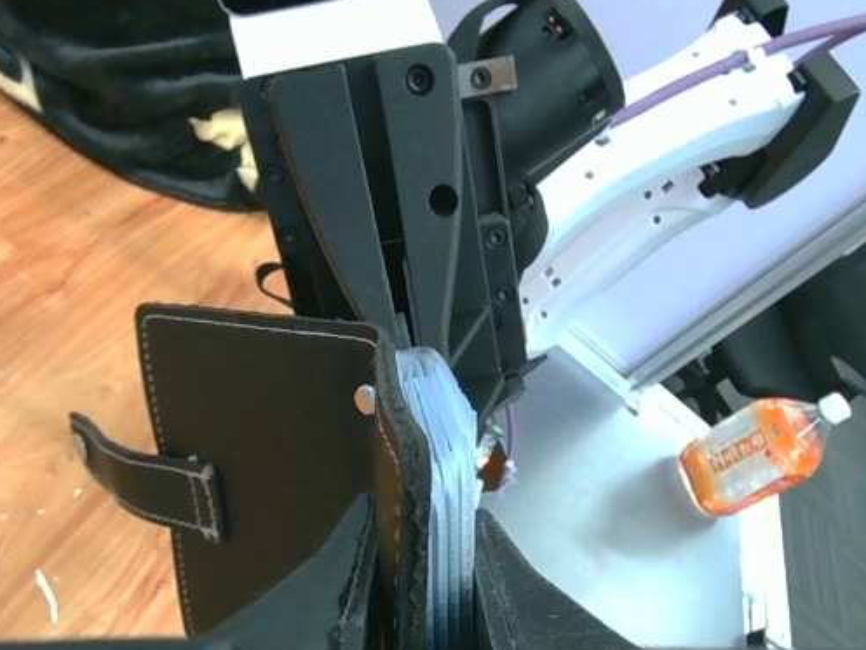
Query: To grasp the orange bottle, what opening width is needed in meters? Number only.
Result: 0.103
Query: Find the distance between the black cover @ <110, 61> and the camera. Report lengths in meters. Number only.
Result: 0.601
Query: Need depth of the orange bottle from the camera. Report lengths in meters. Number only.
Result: 0.863
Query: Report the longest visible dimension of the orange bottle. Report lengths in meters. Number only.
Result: 0.198
